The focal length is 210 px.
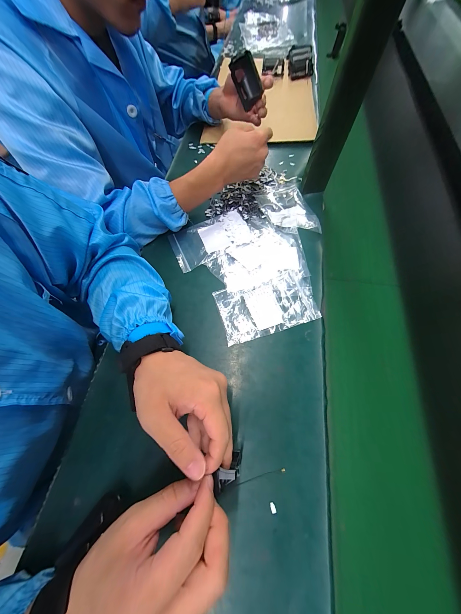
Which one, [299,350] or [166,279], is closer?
[299,350]

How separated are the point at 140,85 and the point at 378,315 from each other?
0.75 metres

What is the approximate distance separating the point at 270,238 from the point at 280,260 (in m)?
0.05

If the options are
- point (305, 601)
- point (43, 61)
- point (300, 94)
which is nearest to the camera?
point (305, 601)

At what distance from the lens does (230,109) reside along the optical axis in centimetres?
47.2

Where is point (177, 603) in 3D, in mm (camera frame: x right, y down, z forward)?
(-36, 204, 144)

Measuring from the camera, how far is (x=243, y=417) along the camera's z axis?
0.29m

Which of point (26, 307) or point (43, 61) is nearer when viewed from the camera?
point (26, 307)

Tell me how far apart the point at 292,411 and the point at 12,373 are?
31.4 cm

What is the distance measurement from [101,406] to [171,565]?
0.693 feet

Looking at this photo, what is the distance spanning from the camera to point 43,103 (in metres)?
0.30

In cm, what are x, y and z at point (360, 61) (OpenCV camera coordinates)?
(16.2, -30.7, 26.1)

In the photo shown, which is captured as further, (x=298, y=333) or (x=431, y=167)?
(x=431, y=167)

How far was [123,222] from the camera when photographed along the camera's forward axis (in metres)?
0.37

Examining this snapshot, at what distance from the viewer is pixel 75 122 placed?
340 mm

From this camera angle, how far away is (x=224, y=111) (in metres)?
0.49

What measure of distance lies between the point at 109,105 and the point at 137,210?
0.826 ft

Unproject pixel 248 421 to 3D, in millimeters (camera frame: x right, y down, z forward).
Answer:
(25, 155, 283)

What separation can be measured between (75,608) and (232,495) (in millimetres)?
153

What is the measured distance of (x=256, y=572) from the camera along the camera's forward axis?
0.22m

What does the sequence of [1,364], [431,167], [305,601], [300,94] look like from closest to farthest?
1. [1,364]
2. [305,601]
3. [300,94]
4. [431,167]

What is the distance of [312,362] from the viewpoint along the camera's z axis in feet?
1.01

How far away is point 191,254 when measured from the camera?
1.292 ft
